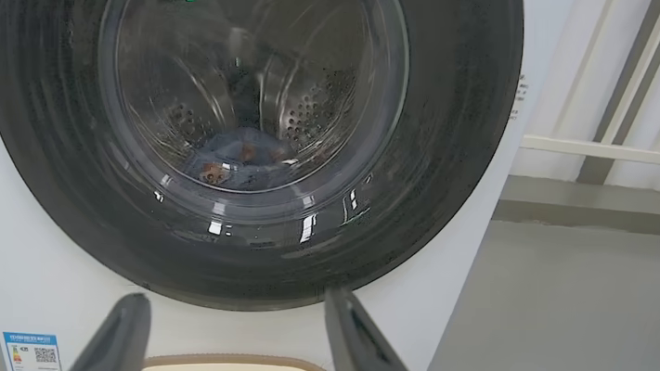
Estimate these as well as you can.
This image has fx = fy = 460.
The distance from the camera to the spot at (318, 293) is 494 mm.
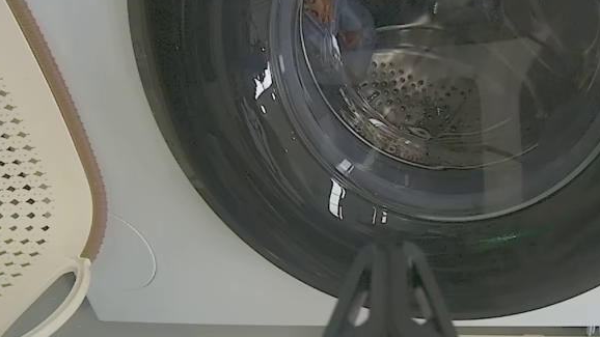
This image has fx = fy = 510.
The distance from the camera to the spot at (469, 114) is 436 mm.
